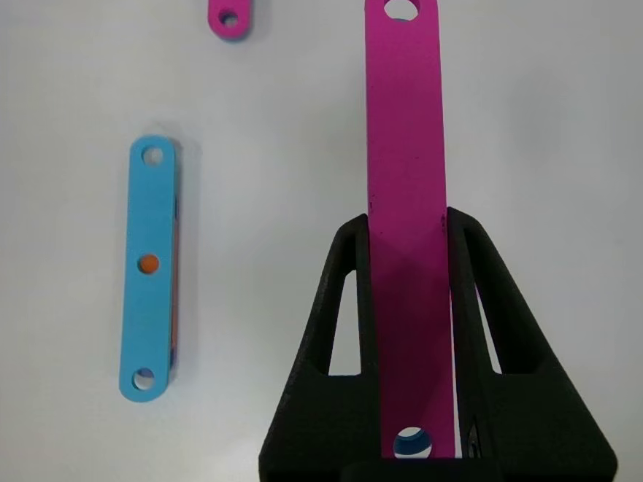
> The spot at (229, 475) and the spot at (537, 68): distance? Report lengths in centimeters. A rough figure will do.
Roughly 25cm in a straight line.
> distance from camera to the spot at (229, 475)? Report lengths in centimeters. A rough figure will do.
I'd say 22cm.
> If you stretched a string from the spot at (599, 467) straight to the spot at (338, 81), how long would it be? Report lengths in centimeters. A rough figure will do.
Just about 22cm.
> In terms of distance to the camera, which is greater: the spot at (132, 17) or the spot at (599, 467)?
Farther: the spot at (132, 17)
